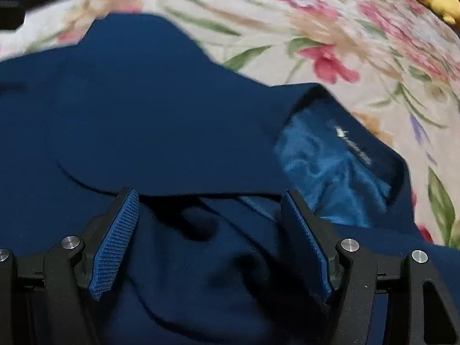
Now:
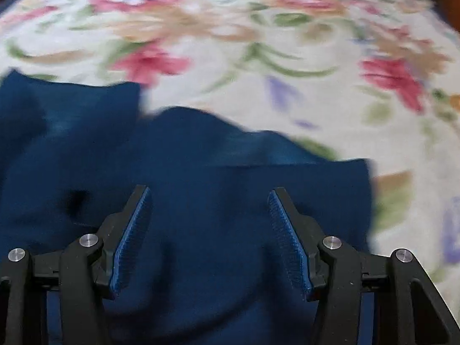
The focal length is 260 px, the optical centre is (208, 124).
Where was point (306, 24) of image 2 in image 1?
[428, 82]
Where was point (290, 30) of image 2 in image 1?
[420, 83]
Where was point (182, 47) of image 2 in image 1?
[352, 62]
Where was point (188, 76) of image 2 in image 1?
[360, 87]
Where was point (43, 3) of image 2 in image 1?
out of view
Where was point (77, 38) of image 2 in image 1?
[254, 11]
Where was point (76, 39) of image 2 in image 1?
[253, 11]
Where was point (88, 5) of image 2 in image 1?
out of view
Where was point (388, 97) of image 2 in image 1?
out of view
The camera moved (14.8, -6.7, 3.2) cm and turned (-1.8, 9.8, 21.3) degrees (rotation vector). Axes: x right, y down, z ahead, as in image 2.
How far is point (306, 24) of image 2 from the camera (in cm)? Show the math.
In image 1: (428, 82)
Lens distortion: too large to triangulate
Estimated depth ≈ 42.0 cm
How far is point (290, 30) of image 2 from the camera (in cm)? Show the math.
In image 1: (420, 83)
Lens distortion: too large to triangulate
Estimated depth ≈ 40.0 cm
